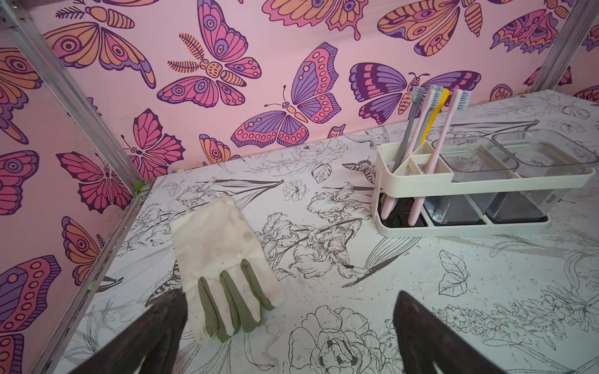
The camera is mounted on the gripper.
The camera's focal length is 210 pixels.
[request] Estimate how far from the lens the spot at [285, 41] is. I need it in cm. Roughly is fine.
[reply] 47
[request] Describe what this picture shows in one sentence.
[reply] A toothbrush holder with several toothbrushes and clear cups stands on a floral-patterned surface near an off-white cloth item with green parts, in front of a pink butterfly-patterned backdrop.
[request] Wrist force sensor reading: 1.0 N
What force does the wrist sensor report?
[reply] 1.0 N
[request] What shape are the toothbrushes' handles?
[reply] Long and thin
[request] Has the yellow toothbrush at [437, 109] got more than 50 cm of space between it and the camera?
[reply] No.
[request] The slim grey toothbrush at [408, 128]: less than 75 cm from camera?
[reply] Yes.
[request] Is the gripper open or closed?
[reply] Open
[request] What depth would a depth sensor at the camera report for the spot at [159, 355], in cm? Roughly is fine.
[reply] 8
